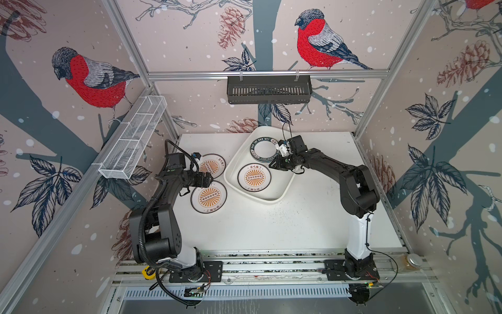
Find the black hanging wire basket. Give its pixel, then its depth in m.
(252, 91), 1.069 m
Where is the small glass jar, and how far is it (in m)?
(410, 262), 0.673 m
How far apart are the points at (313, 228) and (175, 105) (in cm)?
97.6
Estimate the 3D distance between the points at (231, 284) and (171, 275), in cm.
23.7
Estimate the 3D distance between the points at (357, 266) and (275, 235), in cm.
32.3
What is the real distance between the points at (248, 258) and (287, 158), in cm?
45.7
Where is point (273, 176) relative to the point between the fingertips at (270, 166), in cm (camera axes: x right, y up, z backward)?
1.9, -5.8, -5.3
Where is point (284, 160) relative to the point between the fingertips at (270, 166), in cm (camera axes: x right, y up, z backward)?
5.6, 3.8, 9.3
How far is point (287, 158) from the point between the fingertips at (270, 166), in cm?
13.4
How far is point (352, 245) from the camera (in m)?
0.636
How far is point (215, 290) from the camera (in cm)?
71.5
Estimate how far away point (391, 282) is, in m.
0.704
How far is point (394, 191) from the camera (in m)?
0.939
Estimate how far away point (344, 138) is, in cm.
121.7
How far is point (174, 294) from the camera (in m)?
0.707
